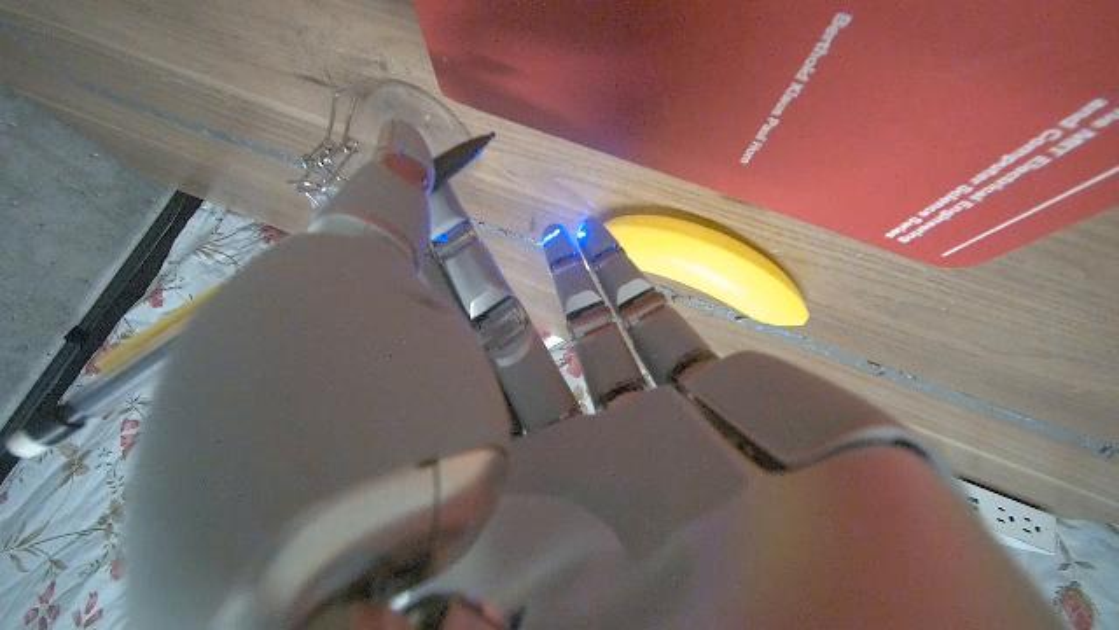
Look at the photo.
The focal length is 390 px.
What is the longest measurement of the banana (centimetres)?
13.8 cm.

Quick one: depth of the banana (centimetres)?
24.6 cm.

